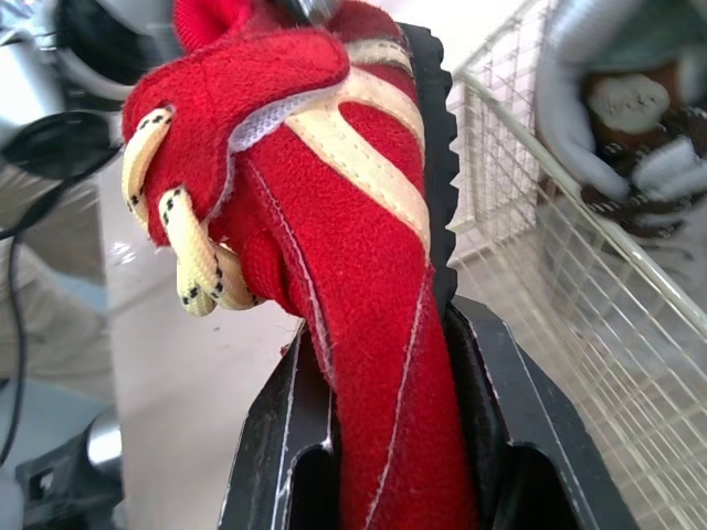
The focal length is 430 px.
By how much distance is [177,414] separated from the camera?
0.28m

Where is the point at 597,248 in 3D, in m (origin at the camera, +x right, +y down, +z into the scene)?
(0.084, -0.006, 0.148)

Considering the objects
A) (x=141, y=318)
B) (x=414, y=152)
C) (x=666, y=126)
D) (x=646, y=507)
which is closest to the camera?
(x=414, y=152)

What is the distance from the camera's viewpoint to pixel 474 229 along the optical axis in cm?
29.5

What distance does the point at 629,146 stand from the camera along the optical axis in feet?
0.43

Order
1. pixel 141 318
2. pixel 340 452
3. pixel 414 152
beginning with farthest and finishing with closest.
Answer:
pixel 141 318 → pixel 414 152 → pixel 340 452

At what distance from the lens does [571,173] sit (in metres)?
0.14

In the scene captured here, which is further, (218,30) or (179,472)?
(179,472)

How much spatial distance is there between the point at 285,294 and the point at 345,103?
0.04 metres

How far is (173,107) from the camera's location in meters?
0.07

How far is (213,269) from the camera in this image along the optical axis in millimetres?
69

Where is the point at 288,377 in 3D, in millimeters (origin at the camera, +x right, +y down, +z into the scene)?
(-10, 17, 68)

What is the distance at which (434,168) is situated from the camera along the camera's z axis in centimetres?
9.7

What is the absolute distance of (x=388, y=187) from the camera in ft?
0.23

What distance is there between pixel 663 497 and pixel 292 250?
23.5 centimetres

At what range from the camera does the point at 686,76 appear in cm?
11.5

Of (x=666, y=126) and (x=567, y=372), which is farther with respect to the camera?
(x=567, y=372)

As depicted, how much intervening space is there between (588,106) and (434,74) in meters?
0.06

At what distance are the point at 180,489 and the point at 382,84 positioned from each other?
0.875 feet

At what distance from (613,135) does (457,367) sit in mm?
107

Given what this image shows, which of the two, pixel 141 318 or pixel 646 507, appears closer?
pixel 646 507

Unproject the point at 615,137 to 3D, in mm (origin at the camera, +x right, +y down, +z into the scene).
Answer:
(82, -40, 134)

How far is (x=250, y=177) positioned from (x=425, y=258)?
0.101 feet
